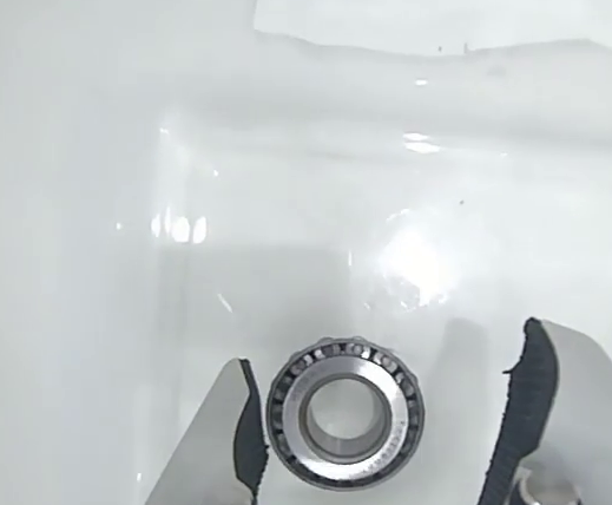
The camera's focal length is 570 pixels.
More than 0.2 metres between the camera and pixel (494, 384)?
Nope
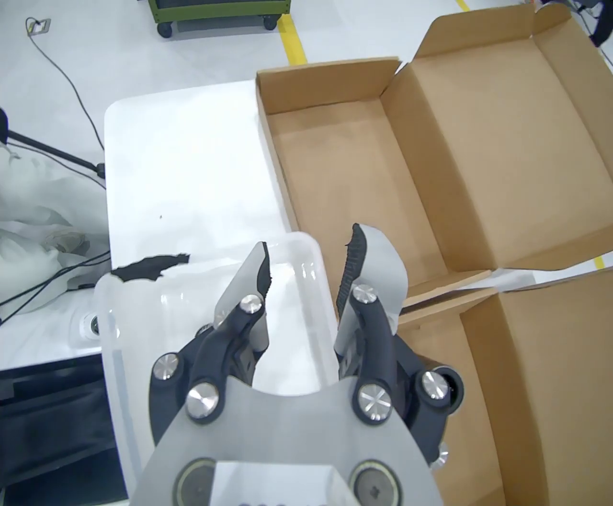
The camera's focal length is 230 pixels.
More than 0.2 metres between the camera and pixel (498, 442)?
Yep
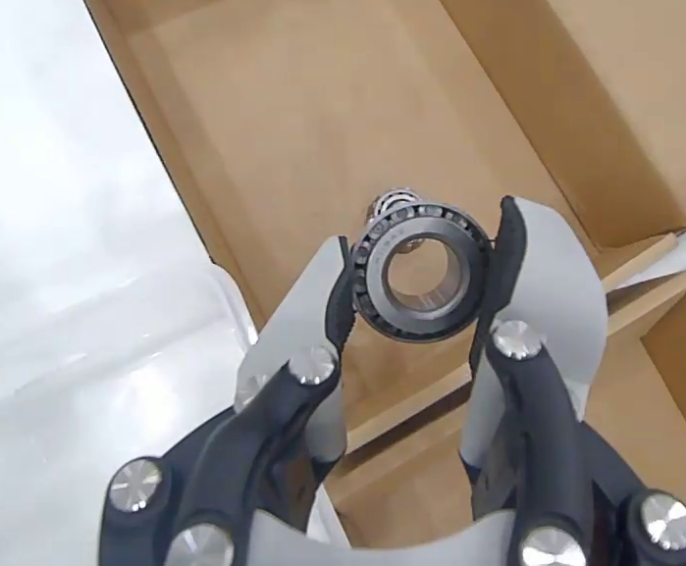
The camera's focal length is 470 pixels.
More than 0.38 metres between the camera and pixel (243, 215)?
Nope
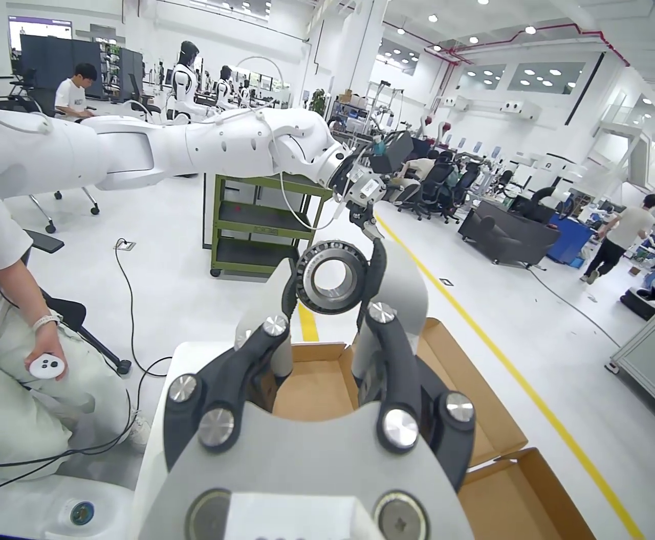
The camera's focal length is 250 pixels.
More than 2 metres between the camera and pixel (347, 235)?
Yep
